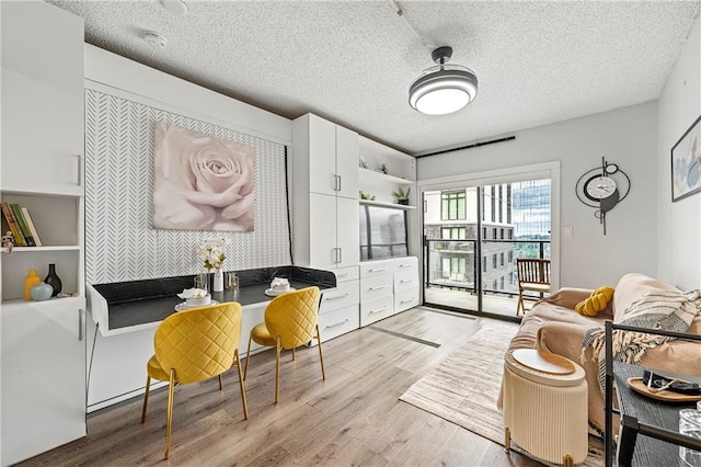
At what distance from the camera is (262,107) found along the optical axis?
3168 mm

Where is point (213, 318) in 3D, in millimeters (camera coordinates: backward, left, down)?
(-1620, 784, 484)

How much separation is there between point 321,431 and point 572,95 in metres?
3.71

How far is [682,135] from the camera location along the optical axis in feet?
6.73

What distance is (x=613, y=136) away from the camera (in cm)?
317

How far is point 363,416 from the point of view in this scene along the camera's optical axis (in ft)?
6.29

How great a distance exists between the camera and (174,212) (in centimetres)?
238

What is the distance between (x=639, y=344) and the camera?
137cm

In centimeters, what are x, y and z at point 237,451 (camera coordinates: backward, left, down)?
(-161, 64, 123)

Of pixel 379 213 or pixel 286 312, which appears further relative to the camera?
pixel 379 213

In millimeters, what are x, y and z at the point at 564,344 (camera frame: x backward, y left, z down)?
(-1654, -1247, 647)

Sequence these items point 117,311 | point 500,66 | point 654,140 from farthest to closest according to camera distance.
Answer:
1. point 654,140
2. point 500,66
3. point 117,311

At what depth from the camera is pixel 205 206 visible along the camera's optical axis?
8.39ft

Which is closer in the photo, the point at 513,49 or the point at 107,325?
the point at 107,325

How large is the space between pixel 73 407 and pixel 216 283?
1099 millimetres

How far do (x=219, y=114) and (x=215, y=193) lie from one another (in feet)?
2.47

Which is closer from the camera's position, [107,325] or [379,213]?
[107,325]

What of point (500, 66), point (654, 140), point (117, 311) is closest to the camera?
point (117, 311)

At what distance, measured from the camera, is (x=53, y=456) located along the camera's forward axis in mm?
1576

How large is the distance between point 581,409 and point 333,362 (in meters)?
1.86

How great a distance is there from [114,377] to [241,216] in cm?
156

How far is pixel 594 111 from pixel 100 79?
470 centimetres

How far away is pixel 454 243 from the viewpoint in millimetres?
4633
